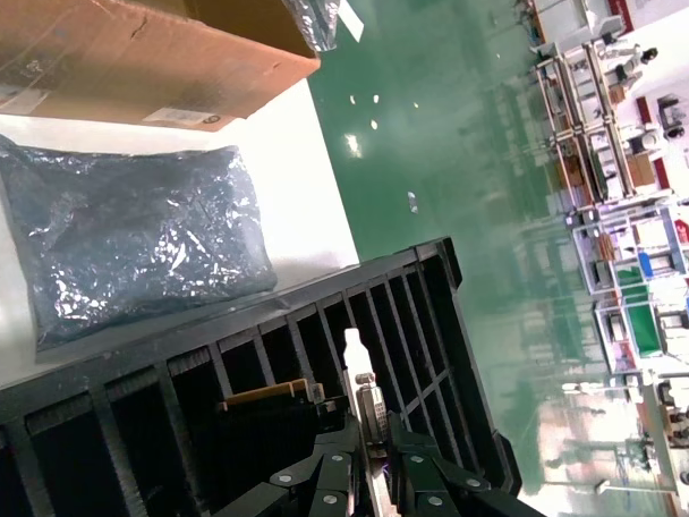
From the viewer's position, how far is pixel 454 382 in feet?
1.692

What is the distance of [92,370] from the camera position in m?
0.212

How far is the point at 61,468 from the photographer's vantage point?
213mm

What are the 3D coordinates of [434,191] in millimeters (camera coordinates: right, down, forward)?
(506, -379, 2496)

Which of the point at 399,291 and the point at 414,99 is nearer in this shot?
the point at 399,291

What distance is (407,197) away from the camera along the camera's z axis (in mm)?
2239

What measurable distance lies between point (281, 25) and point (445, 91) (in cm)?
274.9

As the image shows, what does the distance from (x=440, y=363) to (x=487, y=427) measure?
3.74 inches

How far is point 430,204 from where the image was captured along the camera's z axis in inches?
95.55

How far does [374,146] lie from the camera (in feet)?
6.909

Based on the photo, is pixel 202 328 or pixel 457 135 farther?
pixel 457 135

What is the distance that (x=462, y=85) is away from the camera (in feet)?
10.450

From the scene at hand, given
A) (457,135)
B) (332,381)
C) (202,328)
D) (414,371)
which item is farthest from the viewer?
(457,135)

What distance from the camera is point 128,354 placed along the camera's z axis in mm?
226

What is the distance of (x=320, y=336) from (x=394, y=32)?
259.0 centimetres

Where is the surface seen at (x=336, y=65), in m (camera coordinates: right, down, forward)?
(-0.038, -0.869, 1.996)

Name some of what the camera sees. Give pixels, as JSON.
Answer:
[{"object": "card", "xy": [363, 401]}]

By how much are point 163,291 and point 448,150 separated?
8.588ft
